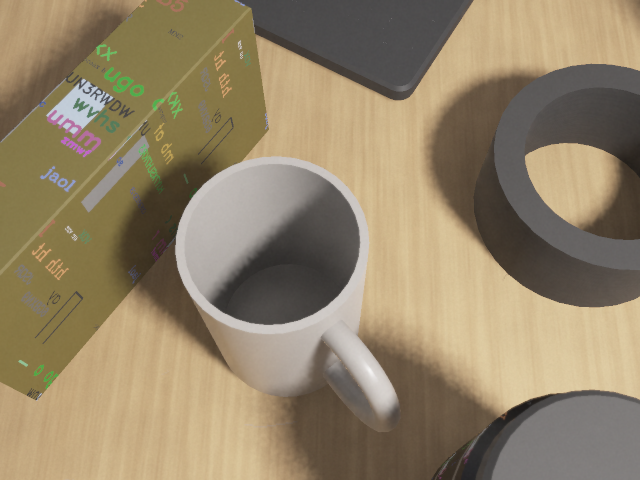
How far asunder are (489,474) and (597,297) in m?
0.16

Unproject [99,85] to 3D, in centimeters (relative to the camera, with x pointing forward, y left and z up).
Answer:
(27.4, 8.5, 6.0)

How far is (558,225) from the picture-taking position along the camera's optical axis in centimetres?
29.6

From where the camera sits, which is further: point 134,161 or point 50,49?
point 50,49

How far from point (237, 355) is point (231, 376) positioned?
5.9cm

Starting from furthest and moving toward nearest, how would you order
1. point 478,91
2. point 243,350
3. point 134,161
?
point 478,91
point 134,161
point 243,350

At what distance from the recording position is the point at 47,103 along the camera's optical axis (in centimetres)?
27.1

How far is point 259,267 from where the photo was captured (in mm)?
333

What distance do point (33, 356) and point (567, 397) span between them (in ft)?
0.69

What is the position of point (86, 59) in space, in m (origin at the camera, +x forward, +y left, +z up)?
(0.279, 0.092, 0.071)

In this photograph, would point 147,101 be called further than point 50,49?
No

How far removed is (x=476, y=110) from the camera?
376mm

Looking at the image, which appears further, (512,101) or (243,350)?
(512,101)

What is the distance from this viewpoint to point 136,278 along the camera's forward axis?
0.33m

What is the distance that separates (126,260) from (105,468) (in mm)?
90

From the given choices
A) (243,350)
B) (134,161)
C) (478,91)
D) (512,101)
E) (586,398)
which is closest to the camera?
(586,398)

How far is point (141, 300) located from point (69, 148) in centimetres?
9.6

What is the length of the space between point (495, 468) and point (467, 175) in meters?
0.20

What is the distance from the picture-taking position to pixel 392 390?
24.1 centimetres

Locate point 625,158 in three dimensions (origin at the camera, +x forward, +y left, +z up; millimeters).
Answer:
(359, -155, 41)

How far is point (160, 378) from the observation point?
1.051 feet

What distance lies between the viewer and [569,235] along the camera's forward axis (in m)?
0.29

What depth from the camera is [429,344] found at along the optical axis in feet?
1.07
